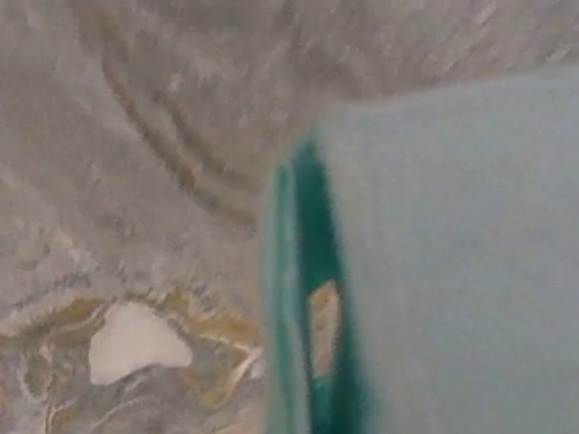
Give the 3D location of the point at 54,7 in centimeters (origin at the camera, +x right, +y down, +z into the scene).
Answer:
(-4.1, -3.6, 14.8)

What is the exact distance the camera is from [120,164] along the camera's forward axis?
15.9cm

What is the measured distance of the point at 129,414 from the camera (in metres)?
0.173

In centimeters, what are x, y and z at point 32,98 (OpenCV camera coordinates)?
(-4.6, -2.1, 15.0)

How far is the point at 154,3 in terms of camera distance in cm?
15.4

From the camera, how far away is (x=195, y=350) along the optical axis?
0.175 metres

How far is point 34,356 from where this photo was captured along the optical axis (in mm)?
162

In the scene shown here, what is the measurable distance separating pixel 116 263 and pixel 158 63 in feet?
0.130

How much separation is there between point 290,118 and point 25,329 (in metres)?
0.068

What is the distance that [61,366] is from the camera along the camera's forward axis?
16.4 cm

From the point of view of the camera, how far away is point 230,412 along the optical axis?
0.597 ft

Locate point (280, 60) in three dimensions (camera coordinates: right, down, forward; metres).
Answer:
(-0.002, -0.030, 0.166)

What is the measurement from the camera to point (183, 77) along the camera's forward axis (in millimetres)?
159

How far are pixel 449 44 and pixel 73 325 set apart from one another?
9.9cm

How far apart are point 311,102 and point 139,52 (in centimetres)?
3.6

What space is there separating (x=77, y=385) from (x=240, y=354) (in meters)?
0.036

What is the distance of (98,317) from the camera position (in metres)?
0.165
